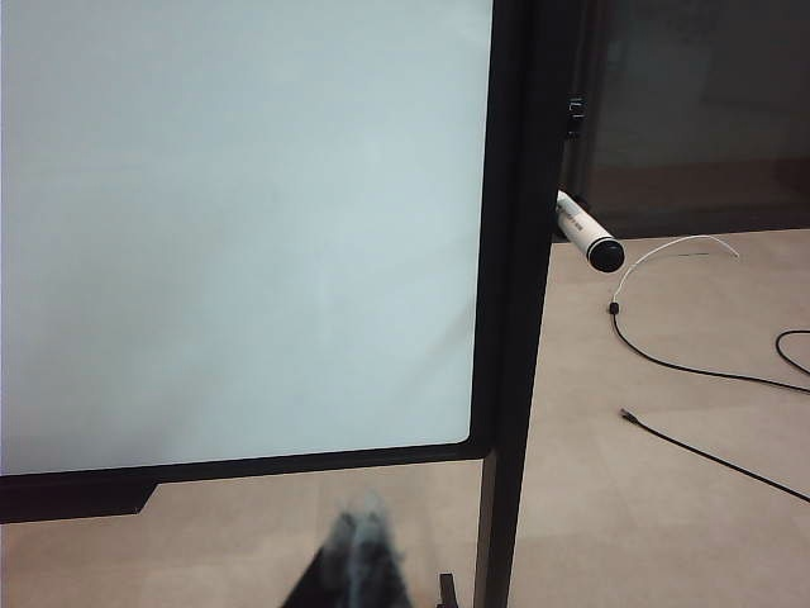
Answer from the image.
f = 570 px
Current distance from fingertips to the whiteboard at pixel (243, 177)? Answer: approximately 22.7 cm
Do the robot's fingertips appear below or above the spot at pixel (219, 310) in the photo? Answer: below
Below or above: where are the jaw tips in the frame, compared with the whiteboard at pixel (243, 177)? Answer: below
